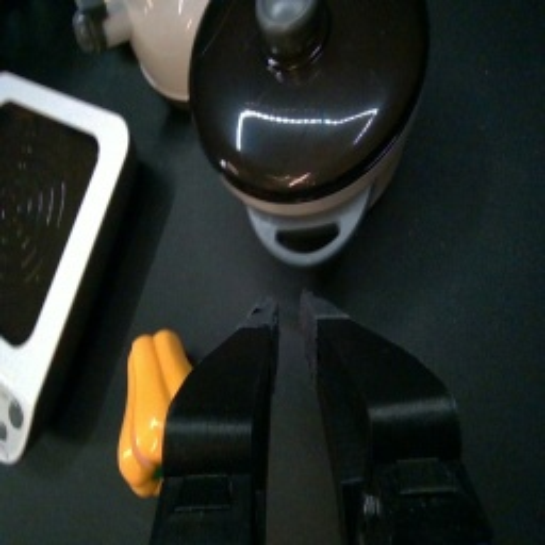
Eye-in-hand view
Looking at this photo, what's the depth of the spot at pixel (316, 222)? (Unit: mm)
The camera is 148 mm from the spot at pixel (316, 222).
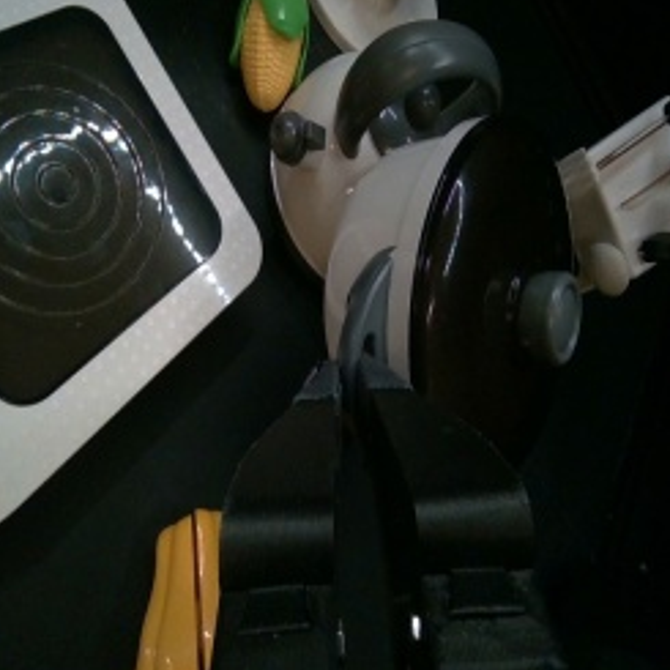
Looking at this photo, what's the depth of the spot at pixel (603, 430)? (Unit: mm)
The camera is 401 mm from the spot at pixel (603, 430).
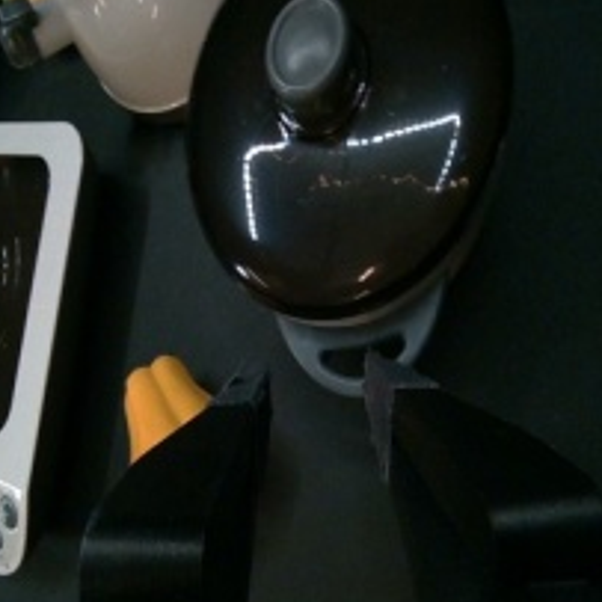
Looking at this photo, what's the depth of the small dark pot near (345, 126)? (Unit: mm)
The camera is 150 mm from the small dark pot near (345, 126).
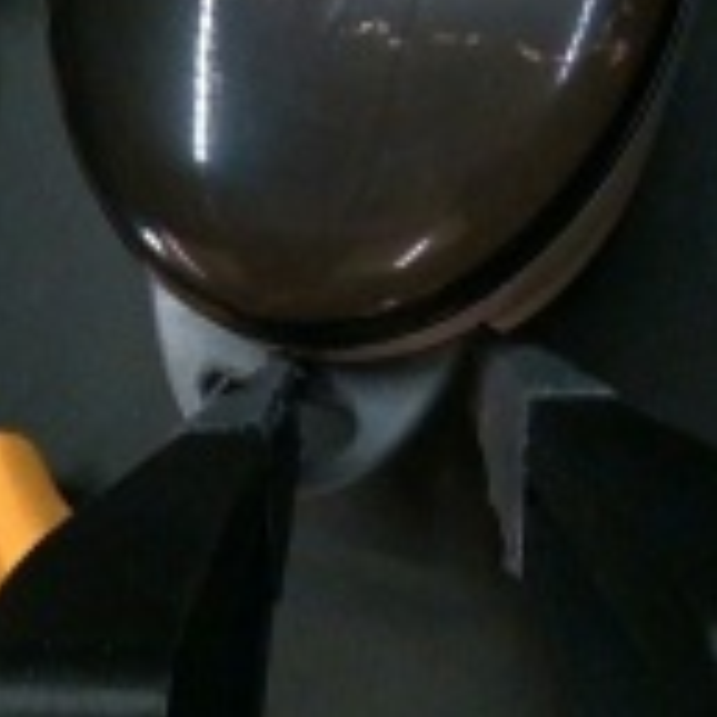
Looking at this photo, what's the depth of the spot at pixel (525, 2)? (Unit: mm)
The camera is 116 mm from the spot at pixel (525, 2).
